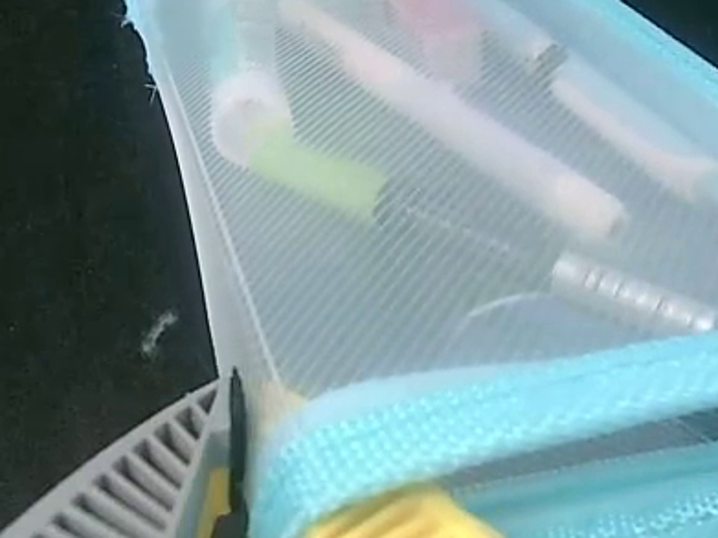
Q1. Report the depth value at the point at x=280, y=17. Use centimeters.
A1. 26.3 centimeters

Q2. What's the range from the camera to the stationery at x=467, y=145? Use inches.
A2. 8.8 inches

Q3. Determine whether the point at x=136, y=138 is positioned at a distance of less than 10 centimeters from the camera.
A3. no

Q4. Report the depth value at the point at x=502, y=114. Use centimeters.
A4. 23.1 centimeters

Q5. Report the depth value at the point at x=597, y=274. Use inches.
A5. 7.4 inches

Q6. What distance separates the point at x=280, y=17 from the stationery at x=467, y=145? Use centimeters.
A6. 8.0 centimeters

